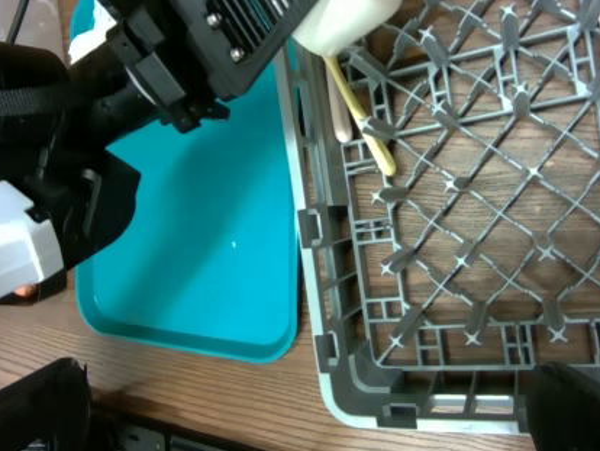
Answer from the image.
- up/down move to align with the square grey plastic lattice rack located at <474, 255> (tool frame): down: 0.124 m
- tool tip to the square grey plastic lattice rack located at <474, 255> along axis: 0.270 m
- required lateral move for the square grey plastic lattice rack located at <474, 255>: right
